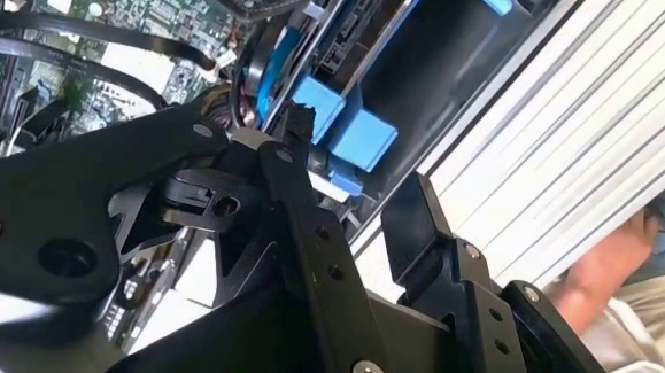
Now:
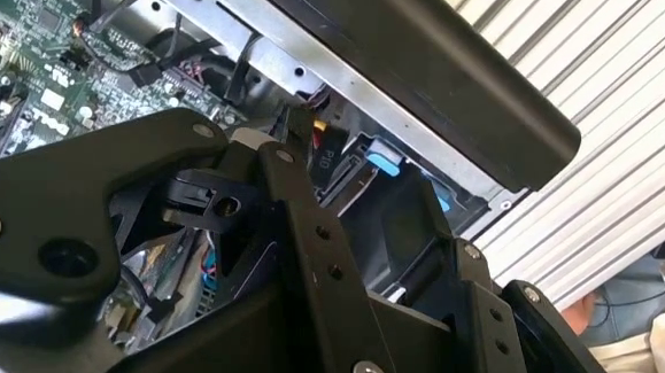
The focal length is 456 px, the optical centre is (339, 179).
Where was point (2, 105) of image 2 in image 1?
[8, 4]
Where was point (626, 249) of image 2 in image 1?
out of view
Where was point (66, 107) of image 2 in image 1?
[74, 8]
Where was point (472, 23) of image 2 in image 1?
out of view
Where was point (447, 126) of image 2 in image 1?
out of view
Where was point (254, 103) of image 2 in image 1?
out of view
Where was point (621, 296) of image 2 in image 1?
out of view
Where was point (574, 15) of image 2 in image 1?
out of view
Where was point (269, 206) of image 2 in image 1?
on the gripper
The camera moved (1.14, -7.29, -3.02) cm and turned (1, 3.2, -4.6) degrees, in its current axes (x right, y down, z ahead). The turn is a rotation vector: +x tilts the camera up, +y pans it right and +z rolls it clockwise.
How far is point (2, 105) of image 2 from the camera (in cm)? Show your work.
Same point in image 1: (8, 4)
Lens distortion: small
Corrected for the turn = (8, 4) rotated by (-1, -3.2, 4.6) degrees = (-14, -22)
Shift in y = -22 - 105 = -127 px
Pixels from centre = -22 - 179 = -201 px
Depth = (focal length * move down - pixels from centre * move ahead) / shift = (456 * (-7.29) - (-201) * (-3.02)) / (-127) = (-3324.24 - 607.02) / (-127) = -3931.26 / (-127) = 31.0 cm
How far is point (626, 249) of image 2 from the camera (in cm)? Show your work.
Same point in image 1: out of view, so can't triangulate
Estimated depth ≈ 43.9 cm
